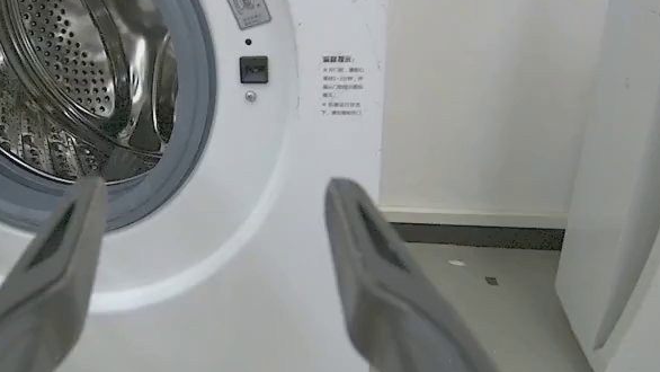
[INFO] the machine near (297, 268) depth value: 49.6 centimeters
[INFO] the point at (248, 302) depth value: 51.5 centimeters
[INFO] the point at (27, 80) depth value: 80.4 centimeters
